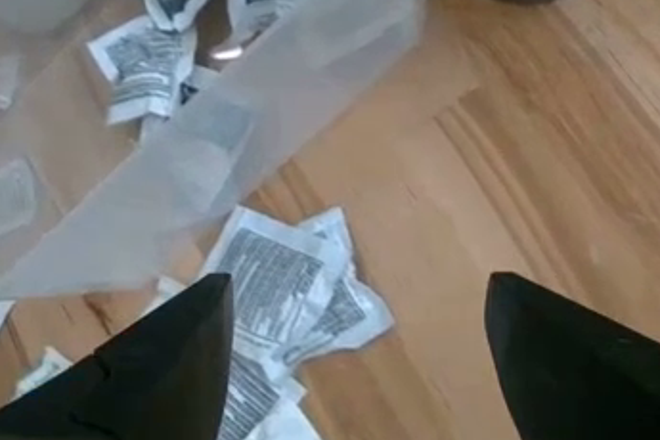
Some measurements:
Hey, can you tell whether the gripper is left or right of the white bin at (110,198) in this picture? right
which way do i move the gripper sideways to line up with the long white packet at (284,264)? left
